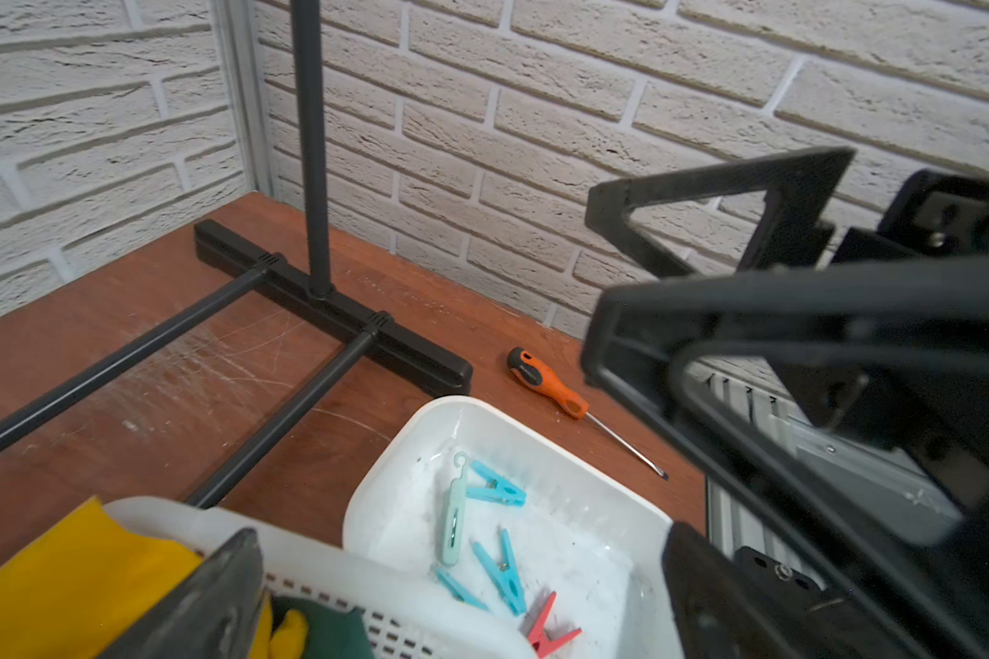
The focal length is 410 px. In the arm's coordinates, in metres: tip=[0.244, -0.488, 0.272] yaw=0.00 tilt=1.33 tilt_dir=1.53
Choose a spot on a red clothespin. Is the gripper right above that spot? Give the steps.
Red clothespin: pixel (540, 635)
Spot straight below the gripper: below the image
Gap right in the image ≈ 0.094 m
Gap up in the image ≈ 0.041 m
Image right, in the arm's axes = (cos(yaw), sin(yaw)) = (cos(0.00), sin(0.00)) = (1.000, 0.000)
Image up, in the arm's axes = (-sin(yaw), cos(yaw)) = (0.000, 1.000)
Move = gap right × image right + gap up × image up = 0.094 × (1.000, 0.000) + 0.041 × (0.000, 1.000) = (0.094, 0.041) m
Target = tip + move = (0.244, -0.488) + (0.094, 0.041) = (0.338, -0.447) m
Distance to move = √(0.094² + 0.041²) = 0.103 m
Lined up (within 0.02 m)? 0.103 ≥ 0.02, so no
